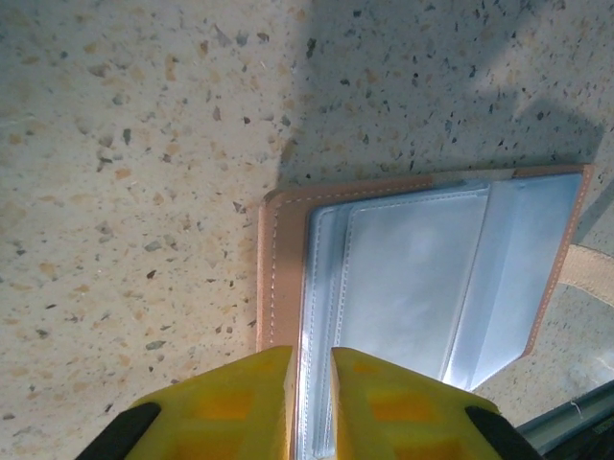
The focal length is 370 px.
Does the gap between the lens and the point at 473,140 exceed 30 cm?
A: Yes
B: No
=> B: No
Give me the depth of the point at 567,221.
A: 23.6 cm
B: 8.0 cm
C: 11.5 cm
D: 16.5 cm
=> D: 16.5 cm
does the point at 192,382 sit closer to the lens than the point at 375,201 does
A: No
B: Yes
=> B: Yes
How much further away from here is the point at 469,350 than the point at 357,302?
A: 4.1 cm
B: 2.3 cm
=> A: 4.1 cm
